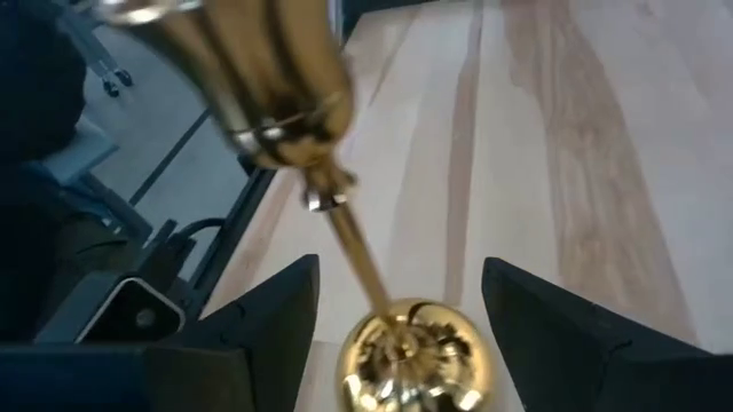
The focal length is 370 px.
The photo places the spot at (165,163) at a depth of 1850 millimetres.
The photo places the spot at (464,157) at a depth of 235 millimetres.
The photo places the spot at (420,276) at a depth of 187 millimetres.
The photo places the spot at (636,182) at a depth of 191 millimetres.
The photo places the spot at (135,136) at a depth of 2090 millimetres.
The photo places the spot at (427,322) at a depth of 162 millimetres.
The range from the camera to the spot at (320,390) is 162 millimetres.
